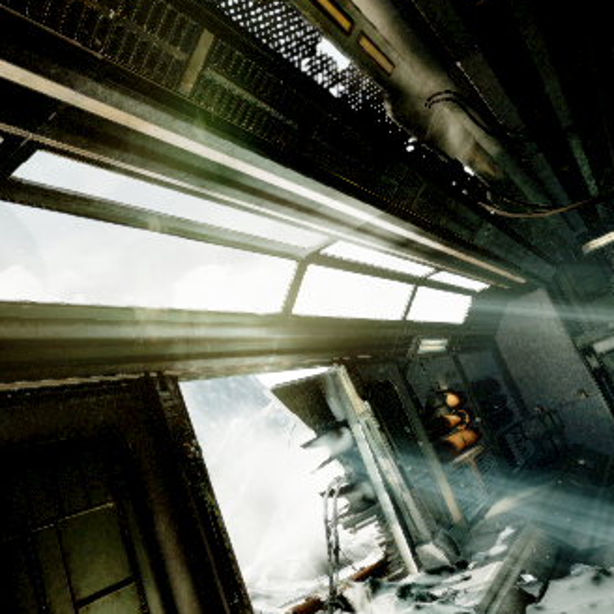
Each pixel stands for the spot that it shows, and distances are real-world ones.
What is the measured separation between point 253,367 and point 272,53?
3380 millimetres

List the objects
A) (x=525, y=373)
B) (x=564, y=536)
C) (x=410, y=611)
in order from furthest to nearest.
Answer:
1. (x=525, y=373)
2. (x=564, y=536)
3. (x=410, y=611)

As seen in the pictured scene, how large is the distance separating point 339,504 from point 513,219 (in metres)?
12.4

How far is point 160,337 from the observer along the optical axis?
182 inches

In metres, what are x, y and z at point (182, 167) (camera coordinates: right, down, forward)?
(-0.77, -0.86, 3.58)

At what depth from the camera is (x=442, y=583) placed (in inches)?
274

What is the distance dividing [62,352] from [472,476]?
8368 mm

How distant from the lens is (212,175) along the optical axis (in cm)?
381

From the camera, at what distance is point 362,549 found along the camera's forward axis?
12.4 m

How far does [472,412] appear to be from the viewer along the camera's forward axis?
11.9 m

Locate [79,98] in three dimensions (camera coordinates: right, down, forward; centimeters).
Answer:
(-106, -97, 265)

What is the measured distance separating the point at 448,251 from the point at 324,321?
2.22 metres

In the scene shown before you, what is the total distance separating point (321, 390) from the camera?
8293mm

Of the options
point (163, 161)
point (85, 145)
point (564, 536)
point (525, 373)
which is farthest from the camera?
point (525, 373)

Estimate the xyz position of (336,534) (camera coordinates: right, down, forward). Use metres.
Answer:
(0.31, 2.68, 7.25)

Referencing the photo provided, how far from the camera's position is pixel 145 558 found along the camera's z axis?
4002 mm

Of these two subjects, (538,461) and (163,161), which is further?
(538,461)

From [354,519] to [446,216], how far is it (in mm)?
3829

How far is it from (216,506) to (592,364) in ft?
41.2

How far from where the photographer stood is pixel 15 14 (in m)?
2.15

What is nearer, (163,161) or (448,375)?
(163,161)

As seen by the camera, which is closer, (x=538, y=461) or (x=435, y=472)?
(x=435, y=472)

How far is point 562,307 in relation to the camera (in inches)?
594
